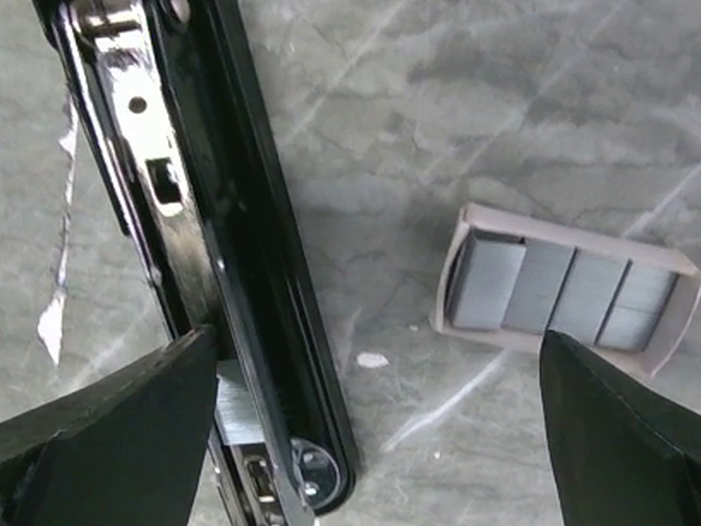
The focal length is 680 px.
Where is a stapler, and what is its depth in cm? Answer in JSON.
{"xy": [141, 24], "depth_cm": 12.2}
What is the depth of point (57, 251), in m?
0.17
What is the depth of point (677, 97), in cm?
14.8
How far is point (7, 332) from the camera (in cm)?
18.6
